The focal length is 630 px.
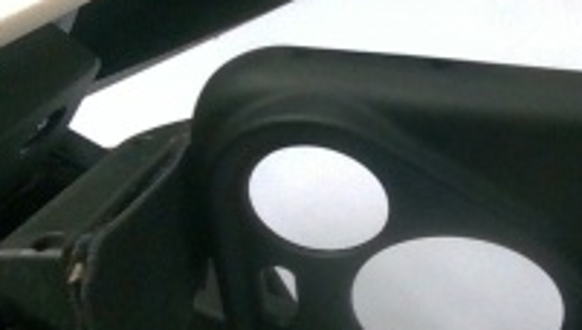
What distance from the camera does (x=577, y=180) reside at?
0.071 m

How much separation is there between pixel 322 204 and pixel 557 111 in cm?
29.0

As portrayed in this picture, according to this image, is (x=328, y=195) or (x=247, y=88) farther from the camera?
(x=328, y=195)

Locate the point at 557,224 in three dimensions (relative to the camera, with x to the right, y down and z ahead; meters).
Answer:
(0.033, 0.008, 0.075)

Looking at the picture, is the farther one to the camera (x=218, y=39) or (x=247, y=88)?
(x=218, y=39)

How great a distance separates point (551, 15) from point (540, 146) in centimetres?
41.0

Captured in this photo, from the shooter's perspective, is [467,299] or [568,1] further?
[568,1]

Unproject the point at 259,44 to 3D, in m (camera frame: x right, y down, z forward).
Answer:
(-0.022, -0.090, 0.475)

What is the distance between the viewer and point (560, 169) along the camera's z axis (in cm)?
7.1

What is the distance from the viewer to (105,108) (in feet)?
1.484

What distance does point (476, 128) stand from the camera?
71 millimetres

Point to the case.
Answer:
(493,250)

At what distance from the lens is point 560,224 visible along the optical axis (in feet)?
0.245

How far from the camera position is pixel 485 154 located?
0.238ft

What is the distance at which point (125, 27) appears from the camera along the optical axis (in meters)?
1.157

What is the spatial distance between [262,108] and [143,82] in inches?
15.97

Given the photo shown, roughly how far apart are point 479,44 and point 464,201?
377 millimetres

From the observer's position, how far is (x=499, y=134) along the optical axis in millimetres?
71
